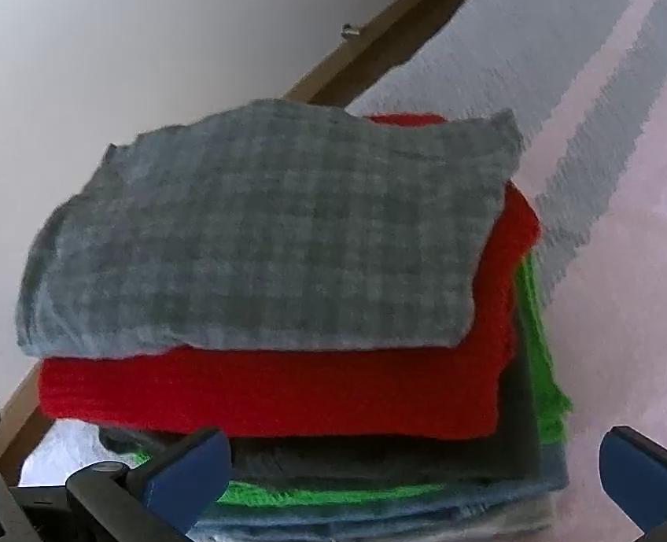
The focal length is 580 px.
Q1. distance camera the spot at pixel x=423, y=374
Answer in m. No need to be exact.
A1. The spot at pixel x=423, y=374 sits about 0.26 m away.

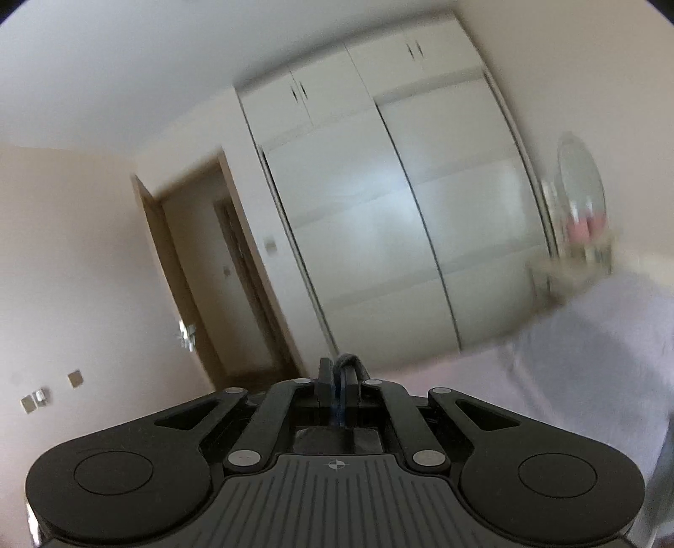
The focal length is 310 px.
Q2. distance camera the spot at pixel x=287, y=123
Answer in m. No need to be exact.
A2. The spot at pixel x=287, y=123 sits about 1.92 m away.

